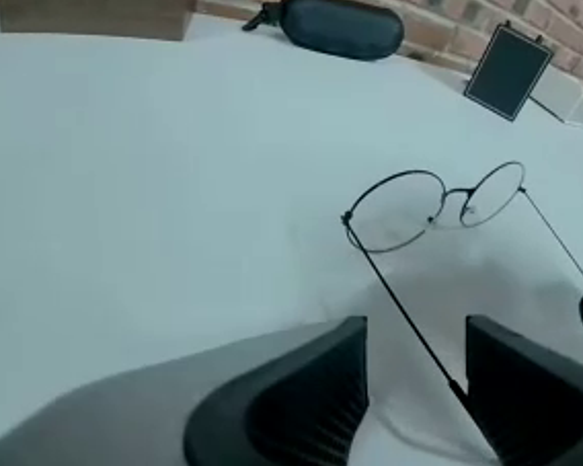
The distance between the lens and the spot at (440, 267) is 0.17 m.
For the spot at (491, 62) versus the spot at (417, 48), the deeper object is the spot at (417, 48).
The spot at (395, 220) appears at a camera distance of 0.19 m.
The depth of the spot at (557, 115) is 0.43 m.
